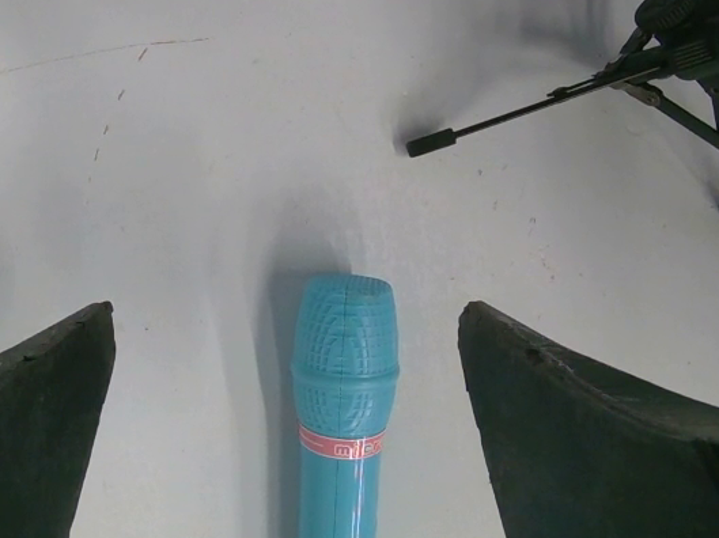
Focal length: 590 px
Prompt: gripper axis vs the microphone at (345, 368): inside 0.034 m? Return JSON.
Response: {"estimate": false}

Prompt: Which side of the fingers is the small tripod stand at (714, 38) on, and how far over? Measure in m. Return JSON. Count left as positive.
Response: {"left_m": -0.164}

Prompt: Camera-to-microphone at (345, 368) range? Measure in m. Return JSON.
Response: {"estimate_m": 0.226}

